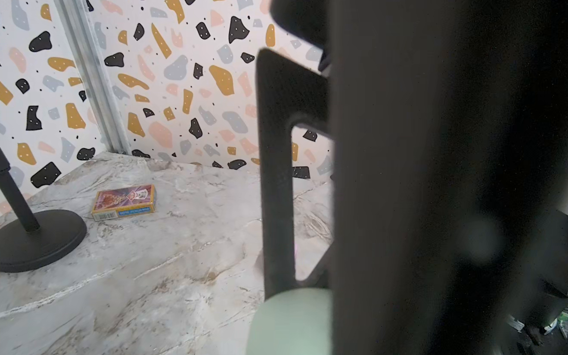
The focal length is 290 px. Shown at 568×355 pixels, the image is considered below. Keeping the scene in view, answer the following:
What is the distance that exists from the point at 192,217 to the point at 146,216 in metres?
0.074

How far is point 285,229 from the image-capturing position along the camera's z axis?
8.9cm

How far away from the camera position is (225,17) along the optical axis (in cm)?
57.9

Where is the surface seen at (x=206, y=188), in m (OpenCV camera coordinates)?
(-0.147, 0.023, 0.562)

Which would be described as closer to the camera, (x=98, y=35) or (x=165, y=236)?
(x=165, y=236)

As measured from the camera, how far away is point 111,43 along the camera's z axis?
0.642m

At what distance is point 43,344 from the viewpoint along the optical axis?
0.995 ft

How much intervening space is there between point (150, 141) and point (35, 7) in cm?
28.2

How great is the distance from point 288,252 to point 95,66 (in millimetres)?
723

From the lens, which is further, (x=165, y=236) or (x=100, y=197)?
(x=100, y=197)

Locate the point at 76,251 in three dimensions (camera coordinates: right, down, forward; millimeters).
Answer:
(-296, 101, 419)

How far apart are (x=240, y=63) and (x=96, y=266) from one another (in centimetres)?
42.1

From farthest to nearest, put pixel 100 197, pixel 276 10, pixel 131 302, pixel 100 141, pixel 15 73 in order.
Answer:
pixel 100 141 → pixel 15 73 → pixel 100 197 → pixel 131 302 → pixel 276 10

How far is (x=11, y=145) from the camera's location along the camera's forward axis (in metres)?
0.525

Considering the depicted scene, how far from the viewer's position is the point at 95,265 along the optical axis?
39.7 cm

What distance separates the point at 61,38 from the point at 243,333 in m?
0.624

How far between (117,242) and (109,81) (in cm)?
39.8

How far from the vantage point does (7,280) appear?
37.5 cm

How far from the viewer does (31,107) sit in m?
0.557

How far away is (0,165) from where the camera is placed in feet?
1.221

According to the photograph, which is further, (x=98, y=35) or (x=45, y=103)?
(x=98, y=35)

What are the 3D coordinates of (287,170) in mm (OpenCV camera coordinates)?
(1, -1, 89)

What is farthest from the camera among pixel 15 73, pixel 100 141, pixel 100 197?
pixel 100 141
